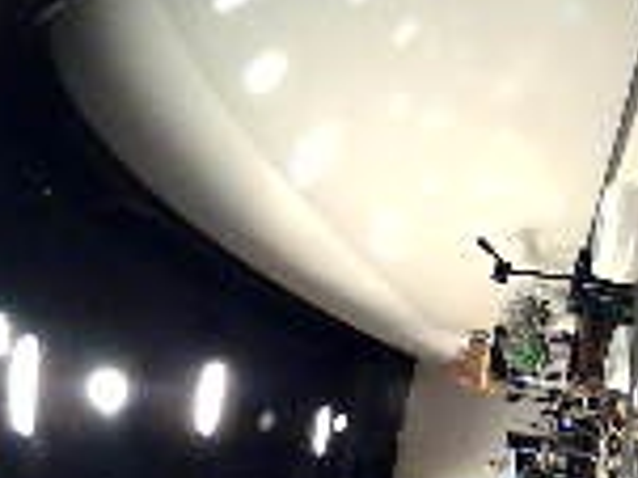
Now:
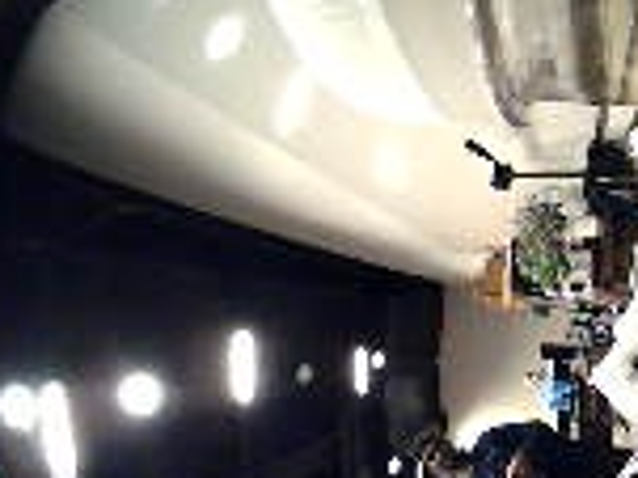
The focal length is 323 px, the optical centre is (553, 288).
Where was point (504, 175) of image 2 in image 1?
[504, 271]
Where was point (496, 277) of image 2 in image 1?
[474, 360]
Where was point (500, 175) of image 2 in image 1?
[500, 270]
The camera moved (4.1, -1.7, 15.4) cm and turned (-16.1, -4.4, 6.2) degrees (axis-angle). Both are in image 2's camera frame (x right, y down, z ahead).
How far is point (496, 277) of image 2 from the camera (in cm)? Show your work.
Same point in image 1: (474, 360)
Lens distortion: small
With the camera's turn undone = (474, 360) rotated by (16.1, 4.4, -6.2) degrees = (505, 274)
Parallax in x = 505 - 496 = 9 px, too small to triangulate
Depth by eye ≈ 279.2 cm
